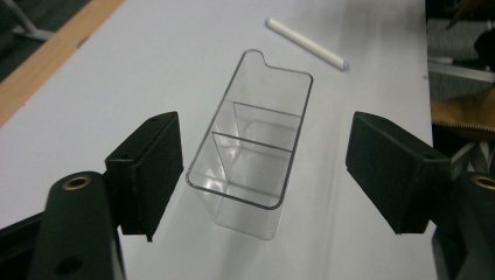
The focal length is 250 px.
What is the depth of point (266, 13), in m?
0.411
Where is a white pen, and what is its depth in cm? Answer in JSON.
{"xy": [315, 49], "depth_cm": 34.7}
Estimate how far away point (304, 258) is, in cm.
22.3
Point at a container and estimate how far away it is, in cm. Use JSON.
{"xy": [237, 175], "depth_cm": 26.9}
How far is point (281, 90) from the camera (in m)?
0.237
